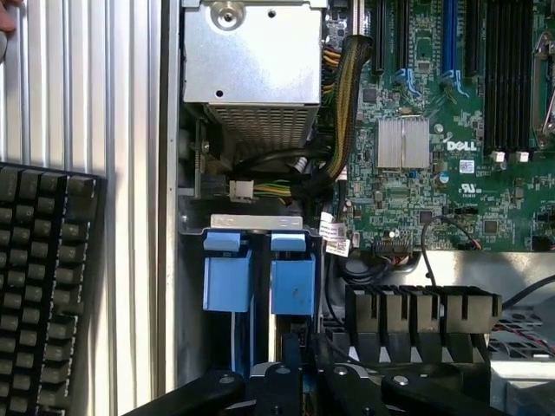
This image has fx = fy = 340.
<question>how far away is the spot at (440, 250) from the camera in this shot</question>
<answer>Somewhere near 29.7cm.</answer>
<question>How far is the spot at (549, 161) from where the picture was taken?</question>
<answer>Close to 29.4cm.</answer>
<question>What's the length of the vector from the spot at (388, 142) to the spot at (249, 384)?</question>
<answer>About 23.6cm.</answer>
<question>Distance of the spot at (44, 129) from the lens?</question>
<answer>Around 32.0cm.</answer>
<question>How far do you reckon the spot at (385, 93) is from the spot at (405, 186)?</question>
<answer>Roughly 8.3cm in a straight line.</answer>
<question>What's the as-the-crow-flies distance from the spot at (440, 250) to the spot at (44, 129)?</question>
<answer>The distance is about 38.1cm.</answer>
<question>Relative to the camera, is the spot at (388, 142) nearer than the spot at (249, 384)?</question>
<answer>no</answer>
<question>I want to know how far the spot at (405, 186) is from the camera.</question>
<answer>The depth is 29.5cm.</answer>
